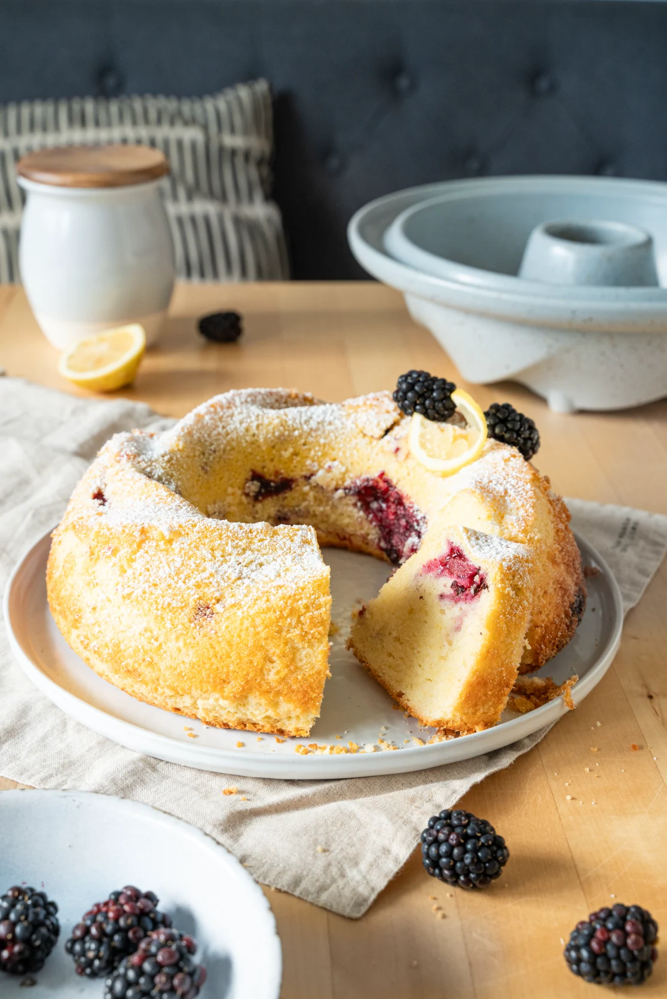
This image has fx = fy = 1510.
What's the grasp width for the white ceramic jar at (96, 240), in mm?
99 mm
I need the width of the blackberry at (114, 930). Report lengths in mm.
19 mm
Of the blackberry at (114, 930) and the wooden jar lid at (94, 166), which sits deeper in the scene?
the wooden jar lid
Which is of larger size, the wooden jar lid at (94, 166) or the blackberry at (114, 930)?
the wooden jar lid
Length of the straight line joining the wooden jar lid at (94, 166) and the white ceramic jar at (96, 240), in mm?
40 mm
